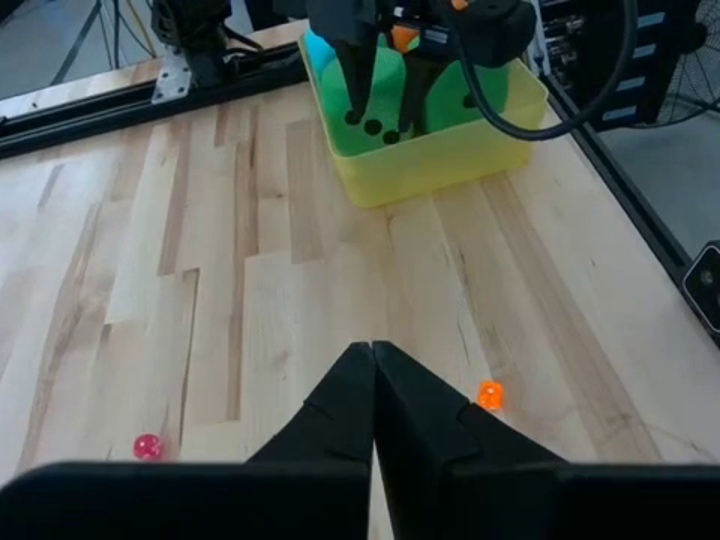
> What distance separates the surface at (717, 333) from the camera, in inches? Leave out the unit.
12.4
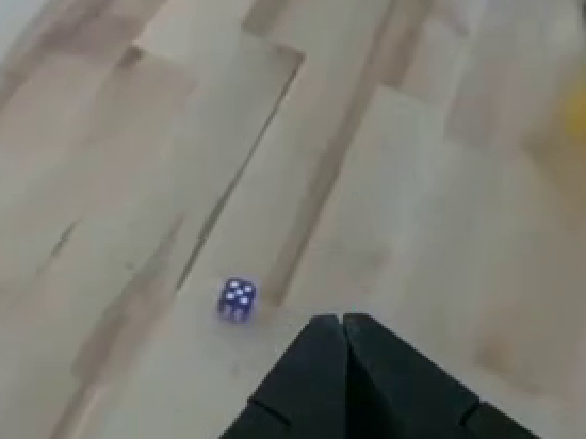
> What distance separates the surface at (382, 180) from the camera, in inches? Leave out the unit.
14.0
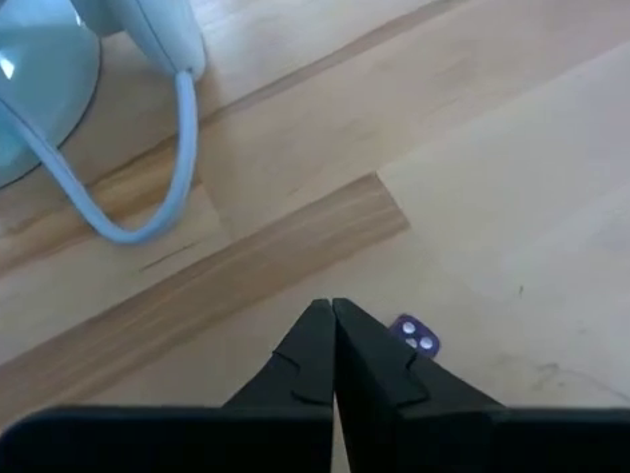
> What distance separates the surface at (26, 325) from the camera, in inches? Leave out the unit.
5.3
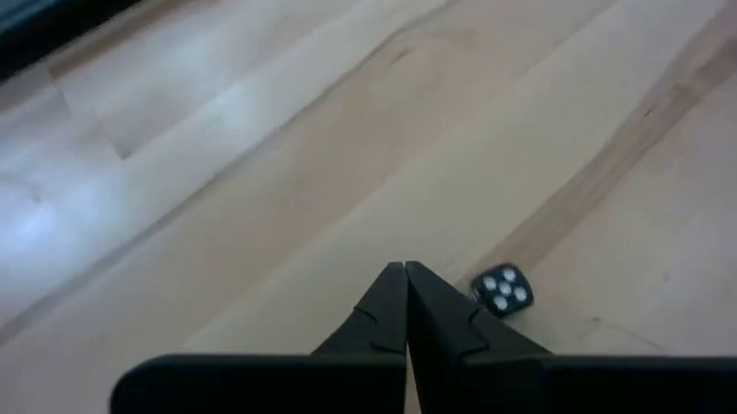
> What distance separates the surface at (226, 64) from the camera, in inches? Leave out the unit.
7.0
